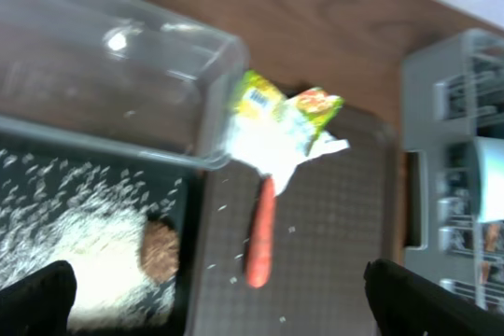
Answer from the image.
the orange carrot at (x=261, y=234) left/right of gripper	Right.
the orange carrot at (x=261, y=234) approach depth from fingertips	222 millimetres.
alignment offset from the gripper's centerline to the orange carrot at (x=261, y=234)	48 millimetres to the right, then 160 millimetres down.
